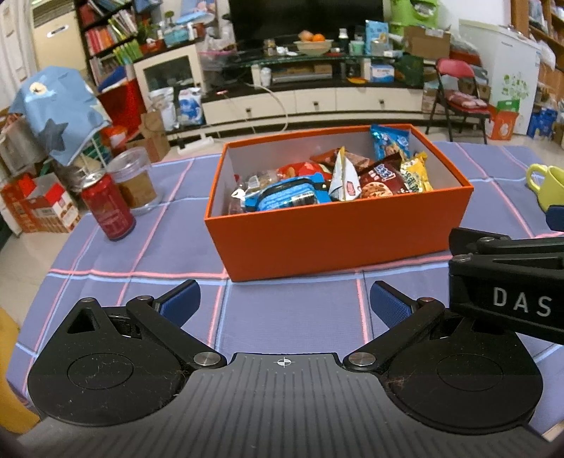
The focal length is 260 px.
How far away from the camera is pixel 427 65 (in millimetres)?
1292

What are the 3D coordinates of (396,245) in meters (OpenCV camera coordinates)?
(0.123, 0.028, 0.281)

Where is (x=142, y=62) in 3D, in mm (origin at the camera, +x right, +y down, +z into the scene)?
(-976, -1060, 1328)

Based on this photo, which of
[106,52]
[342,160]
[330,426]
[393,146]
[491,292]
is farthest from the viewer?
[106,52]

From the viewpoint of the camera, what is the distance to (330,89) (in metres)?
1.392

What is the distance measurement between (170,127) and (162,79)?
0.370 meters

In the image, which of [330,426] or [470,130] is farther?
[470,130]

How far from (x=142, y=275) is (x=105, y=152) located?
126.7 centimetres

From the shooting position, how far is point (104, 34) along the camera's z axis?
1.310 m

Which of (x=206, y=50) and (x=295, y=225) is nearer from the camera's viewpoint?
(x=295, y=225)

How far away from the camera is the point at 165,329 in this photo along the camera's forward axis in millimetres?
72

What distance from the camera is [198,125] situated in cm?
155.6

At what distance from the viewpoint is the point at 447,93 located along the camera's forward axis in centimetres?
119.5

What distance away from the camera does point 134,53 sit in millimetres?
1430

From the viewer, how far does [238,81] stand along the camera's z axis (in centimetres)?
155.7

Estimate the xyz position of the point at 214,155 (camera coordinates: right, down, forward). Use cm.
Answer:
(-16.5, -14.9, 56.6)

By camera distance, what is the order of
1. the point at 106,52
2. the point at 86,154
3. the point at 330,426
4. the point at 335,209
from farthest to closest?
the point at 106,52
the point at 86,154
the point at 335,209
the point at 330,426

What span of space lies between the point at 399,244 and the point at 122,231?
42.5cm

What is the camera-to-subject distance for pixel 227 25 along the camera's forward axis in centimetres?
147.7

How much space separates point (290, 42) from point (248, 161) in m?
1.477

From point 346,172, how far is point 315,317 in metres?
0.155

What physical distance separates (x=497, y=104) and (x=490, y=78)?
0.200 meters

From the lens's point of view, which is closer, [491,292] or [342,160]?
[491,292]
